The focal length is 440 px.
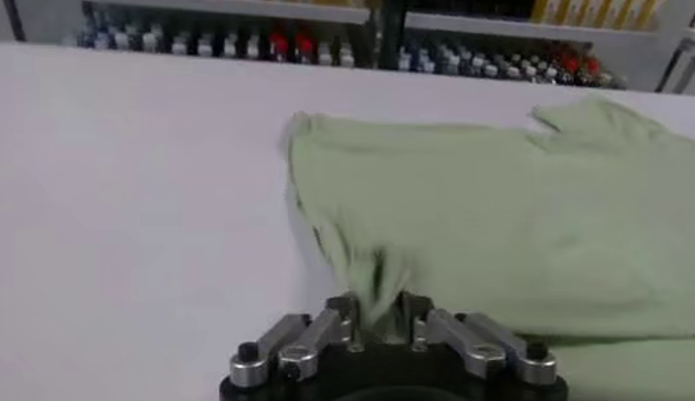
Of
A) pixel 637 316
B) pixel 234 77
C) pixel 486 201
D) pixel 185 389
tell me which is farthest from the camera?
pixel 234 77

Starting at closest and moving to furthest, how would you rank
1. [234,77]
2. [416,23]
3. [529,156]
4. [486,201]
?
[486,201] < [529,156] < [234,77] < [416,23]

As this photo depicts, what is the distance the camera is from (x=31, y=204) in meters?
0.336

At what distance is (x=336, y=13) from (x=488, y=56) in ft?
2.140

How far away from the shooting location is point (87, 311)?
267mm

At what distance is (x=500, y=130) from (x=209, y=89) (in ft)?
1.167

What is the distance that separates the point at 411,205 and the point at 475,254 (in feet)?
0.232

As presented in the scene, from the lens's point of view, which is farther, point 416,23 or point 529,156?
point 416,23

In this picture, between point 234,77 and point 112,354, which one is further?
point 234,77

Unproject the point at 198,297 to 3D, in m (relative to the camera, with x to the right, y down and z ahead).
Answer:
(-0.097, 0.063, 0.285)

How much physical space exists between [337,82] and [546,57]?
4.191ft

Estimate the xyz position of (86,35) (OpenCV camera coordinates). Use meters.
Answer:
(-0.758, -0.479, 1.258)

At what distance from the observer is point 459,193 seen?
0.400m

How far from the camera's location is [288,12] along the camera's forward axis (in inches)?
48.08

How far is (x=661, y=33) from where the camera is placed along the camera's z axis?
139.4 cm

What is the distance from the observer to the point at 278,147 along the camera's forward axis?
0.443m

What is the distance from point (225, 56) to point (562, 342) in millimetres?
1226

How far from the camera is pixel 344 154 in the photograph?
428mm

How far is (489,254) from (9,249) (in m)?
0.344

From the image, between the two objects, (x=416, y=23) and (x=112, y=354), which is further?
(x=416, y=23)

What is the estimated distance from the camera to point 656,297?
12.49 inches

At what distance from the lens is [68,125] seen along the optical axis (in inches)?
17.00

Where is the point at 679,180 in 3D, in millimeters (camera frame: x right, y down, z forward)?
(370, -22, 471)
